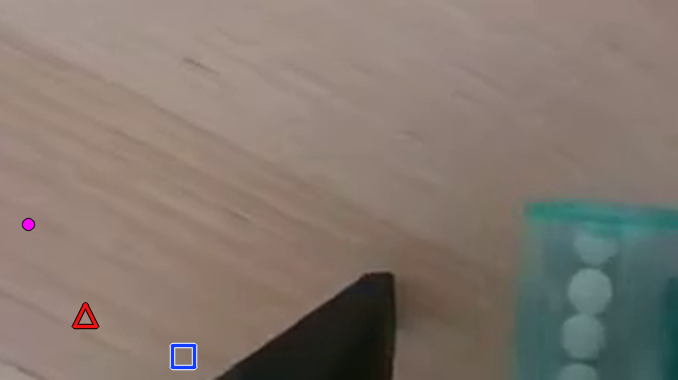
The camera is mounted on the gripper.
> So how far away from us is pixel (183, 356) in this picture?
116 mm
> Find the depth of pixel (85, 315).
120 mm
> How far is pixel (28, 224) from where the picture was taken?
121 mm
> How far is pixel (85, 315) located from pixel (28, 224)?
16 mm
